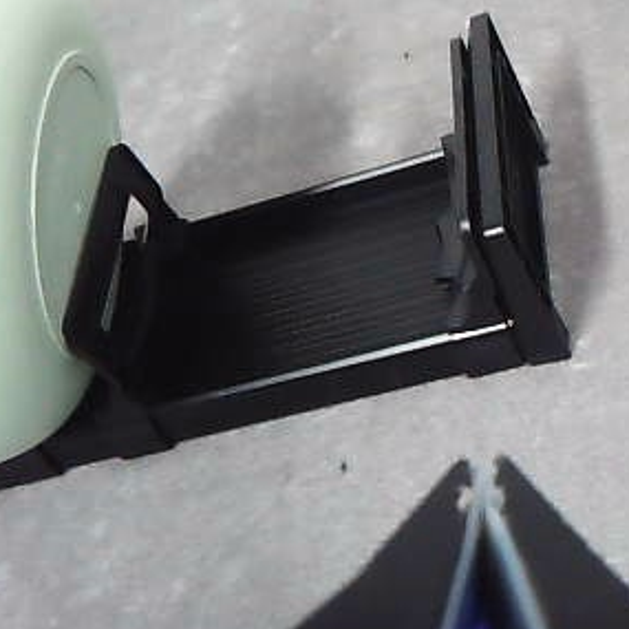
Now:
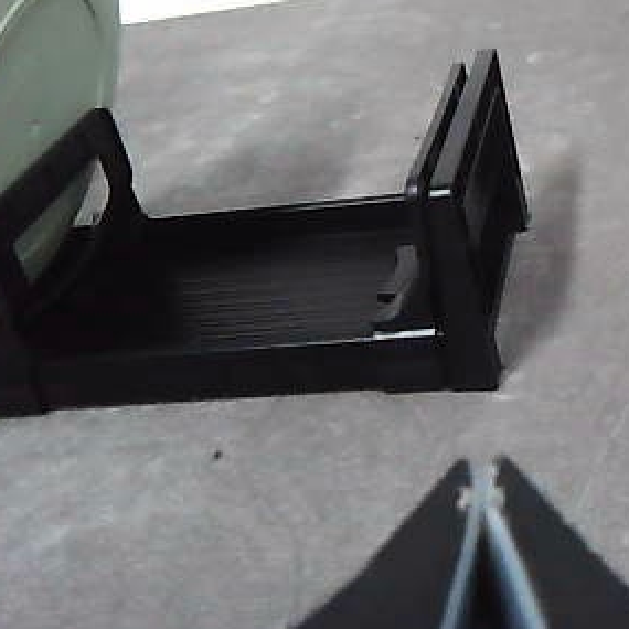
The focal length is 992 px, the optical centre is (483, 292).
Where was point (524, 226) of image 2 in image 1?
[544, 158]
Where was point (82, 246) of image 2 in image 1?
[140, 266]
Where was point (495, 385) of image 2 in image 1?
[567, 352]
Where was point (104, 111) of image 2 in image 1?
[120, 146]
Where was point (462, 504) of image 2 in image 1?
on the gripper
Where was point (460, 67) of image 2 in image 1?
[458, 41]
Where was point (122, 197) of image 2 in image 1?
[160, 215]
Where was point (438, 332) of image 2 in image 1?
[508, 324]
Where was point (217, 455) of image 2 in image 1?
[343, 468]
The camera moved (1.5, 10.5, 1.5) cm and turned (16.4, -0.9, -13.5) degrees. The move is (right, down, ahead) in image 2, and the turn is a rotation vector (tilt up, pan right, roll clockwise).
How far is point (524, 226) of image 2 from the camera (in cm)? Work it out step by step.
Same point in image 1: (544, 158)
Lens distortion: small
Without the rotation = (544, 158) rotated by (-16.4, 0.9, 13.5) degrees = (556, 461)
Parallax in y = 461 - 226 = 235 px
Pixels from centre = 461 - 292 = 169 px
Depth = (focal length · move down - pixels from centre · move ahead) / parallax = (992 · 10.5 - 169 · 1.5) / 235 = (10416 - 253.5) / 235 = 10162.5 / 235 = 43.2 cm
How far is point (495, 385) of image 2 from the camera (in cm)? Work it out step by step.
Same point in image 1: (567, 352)
Lens distortion: small
Without the rotation = (567, 352) rotated by (-16.4, 0.9, 13.5) degrees = (536, 670)
Parallax in y = 670 - 385 = 285 px
Pixels from centre = 670 - 292 = 378 px
Depth = (focal length · move down - pixels from centre · move ahead) / parallax = (992 · 10.5 - 378 · 1.5) / 285 = (10416 - 567) / 285 = 9849 / 285 = 34.6 cm
